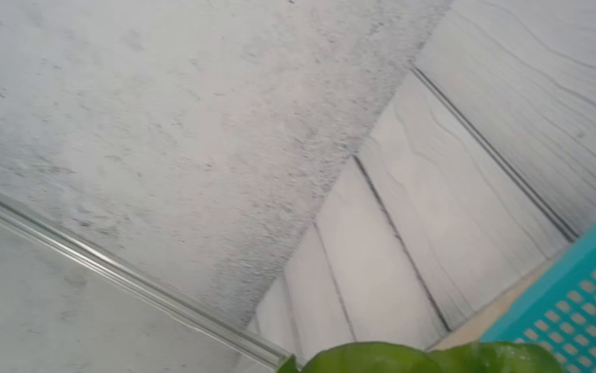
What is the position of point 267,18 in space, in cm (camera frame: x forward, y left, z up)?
(62.2, 3.4, 19.9)

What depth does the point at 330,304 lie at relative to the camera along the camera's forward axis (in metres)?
0.674

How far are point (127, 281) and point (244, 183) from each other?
0.273m

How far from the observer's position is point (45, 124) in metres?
0.740

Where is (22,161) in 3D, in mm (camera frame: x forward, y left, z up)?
(774, 429, 29)

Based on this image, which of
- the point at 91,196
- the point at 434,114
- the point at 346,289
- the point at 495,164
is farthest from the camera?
the point at 91,196

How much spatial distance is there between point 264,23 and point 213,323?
47.6 centimetres

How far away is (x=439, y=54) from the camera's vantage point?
1.870 ft

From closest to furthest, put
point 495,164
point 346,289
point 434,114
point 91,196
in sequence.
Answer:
point 495,164 < point 434,114 < point 346,289 < point 91,196

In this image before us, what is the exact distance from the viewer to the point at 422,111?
1.854ft

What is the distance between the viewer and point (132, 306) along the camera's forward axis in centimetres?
79.0

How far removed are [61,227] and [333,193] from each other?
47.8 centimetres

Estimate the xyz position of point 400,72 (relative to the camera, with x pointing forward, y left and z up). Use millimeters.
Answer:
(617, -145, 143)

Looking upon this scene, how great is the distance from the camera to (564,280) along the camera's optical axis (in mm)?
260

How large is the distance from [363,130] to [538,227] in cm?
29.6

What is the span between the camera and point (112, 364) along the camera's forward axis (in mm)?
732

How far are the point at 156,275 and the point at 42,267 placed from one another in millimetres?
173

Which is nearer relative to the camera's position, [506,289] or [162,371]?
[506,289]

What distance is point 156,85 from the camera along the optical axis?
0.683 m

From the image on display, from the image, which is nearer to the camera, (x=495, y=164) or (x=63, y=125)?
(x=495, y=164)

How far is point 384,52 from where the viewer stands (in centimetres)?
61.1

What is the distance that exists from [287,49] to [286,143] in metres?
0.125

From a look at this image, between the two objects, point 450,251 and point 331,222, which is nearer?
point 450,251
